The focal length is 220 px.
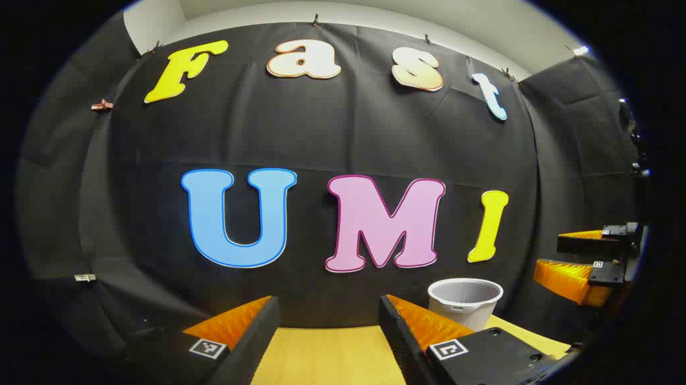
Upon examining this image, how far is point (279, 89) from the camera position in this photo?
1.639 feet

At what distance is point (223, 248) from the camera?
0.458m

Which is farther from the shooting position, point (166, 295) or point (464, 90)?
point (464, 90)

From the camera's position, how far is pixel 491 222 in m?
0.604

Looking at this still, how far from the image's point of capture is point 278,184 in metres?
0.487

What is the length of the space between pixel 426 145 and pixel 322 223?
0.377 meters

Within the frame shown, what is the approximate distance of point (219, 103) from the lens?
46.1 cm

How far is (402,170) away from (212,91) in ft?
1.941

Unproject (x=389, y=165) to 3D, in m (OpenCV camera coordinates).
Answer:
(0.121, -0.079, 0.533)

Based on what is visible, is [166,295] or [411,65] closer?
[166,295]

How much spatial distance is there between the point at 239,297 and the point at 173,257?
0.765 feet

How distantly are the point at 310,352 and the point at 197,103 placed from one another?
863 millimetres

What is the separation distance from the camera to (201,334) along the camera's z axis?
60 mm

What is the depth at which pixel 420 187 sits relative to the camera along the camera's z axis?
0.549m

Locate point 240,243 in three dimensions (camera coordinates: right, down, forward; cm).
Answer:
(-25.0, 14.1, 46.6)

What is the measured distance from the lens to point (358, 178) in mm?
518

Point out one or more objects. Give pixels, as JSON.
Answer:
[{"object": "yellow desktop", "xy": [314, 364]}, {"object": "white garbage bin", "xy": [465, 301]}]
